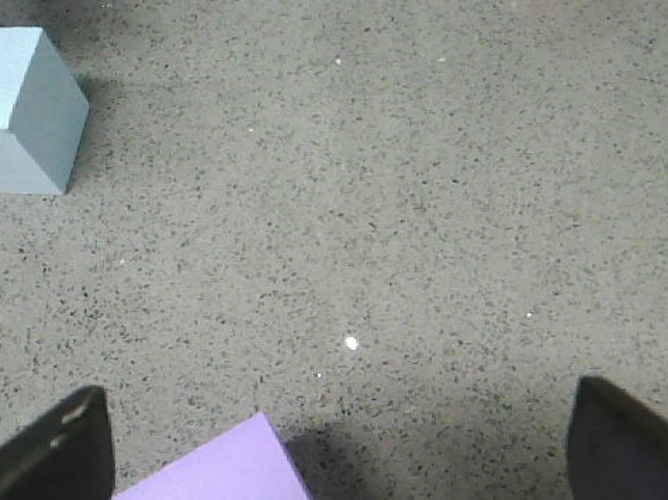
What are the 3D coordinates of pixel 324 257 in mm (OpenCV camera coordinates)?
(-5, 4, 341)

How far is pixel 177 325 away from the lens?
0.33 meters

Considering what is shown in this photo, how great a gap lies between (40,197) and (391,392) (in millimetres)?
210

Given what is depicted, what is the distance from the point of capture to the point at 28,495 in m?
0.09

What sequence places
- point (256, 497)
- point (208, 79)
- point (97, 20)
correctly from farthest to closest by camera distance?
1. point (97, 20)
2. point (208, 79)
3. point (256, 497)

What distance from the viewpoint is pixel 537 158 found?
0.36 meters

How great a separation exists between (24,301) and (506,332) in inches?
9.14

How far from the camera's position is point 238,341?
32.5 centimetres

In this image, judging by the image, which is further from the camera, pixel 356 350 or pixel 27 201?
pixel 27 201

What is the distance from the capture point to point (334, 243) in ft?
1.13

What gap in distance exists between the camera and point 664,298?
1.053ft

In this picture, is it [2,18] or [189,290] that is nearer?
[189,290]

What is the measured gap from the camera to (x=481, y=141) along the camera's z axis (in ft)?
1.20

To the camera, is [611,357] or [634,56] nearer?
[611,357]

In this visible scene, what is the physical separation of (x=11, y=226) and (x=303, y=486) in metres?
0.22

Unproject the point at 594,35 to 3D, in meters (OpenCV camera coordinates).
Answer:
(0.147, -0.121, 0.392)

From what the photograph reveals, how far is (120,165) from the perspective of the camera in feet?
1.23

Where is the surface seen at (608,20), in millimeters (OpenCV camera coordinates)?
(157, -131, 396)

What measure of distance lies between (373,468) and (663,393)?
0.13 m

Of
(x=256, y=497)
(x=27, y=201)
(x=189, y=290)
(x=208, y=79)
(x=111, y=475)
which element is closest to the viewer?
(x=111, y=475)

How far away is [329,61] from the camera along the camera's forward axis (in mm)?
396

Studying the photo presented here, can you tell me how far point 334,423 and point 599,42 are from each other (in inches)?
10.17

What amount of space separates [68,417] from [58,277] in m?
0.27
